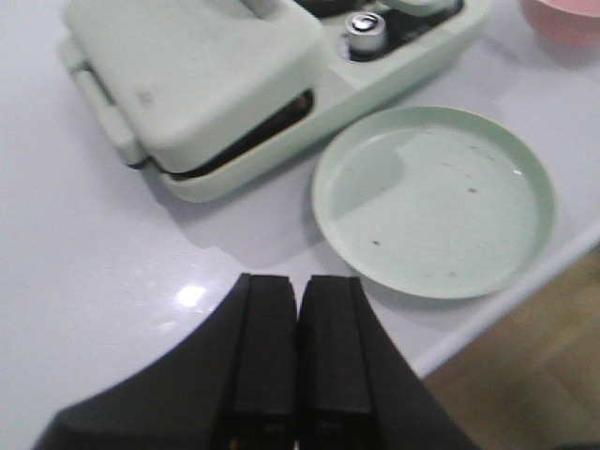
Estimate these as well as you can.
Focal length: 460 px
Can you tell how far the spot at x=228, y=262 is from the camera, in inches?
14.8 in
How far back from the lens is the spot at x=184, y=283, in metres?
0.371 m
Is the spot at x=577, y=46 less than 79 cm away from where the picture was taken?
yes
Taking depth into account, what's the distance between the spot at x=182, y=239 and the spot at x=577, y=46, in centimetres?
42.4 cm
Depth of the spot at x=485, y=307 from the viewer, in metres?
0.326 m
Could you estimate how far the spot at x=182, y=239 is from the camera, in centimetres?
39.5 cm
